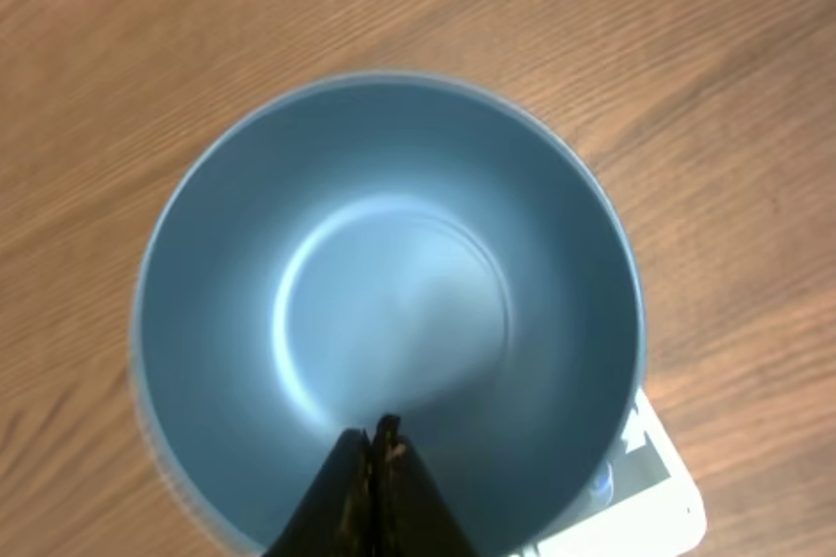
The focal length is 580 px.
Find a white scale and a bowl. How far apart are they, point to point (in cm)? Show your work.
White scale: at (640, 526), depth ≈ 24.2 cm
Bowl: at (389, 264), depth ≈ 25.2 cm
Offset in the image plane ≈ 15.4 cm
Depth offset = 25.2 − 24.2 = 1.0 cm
Distance = √(offset in the image plane² + depth offset²) = √(15.4² + 1.0²) = 15.4 cm
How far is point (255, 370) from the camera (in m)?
0.24
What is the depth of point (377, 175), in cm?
24.3
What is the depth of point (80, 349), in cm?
31.4
